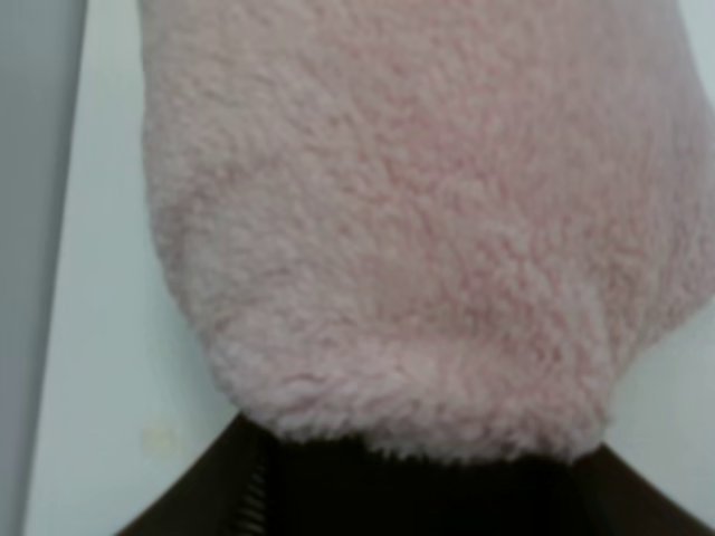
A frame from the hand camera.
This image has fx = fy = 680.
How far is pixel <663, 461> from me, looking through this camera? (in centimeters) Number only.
11.9
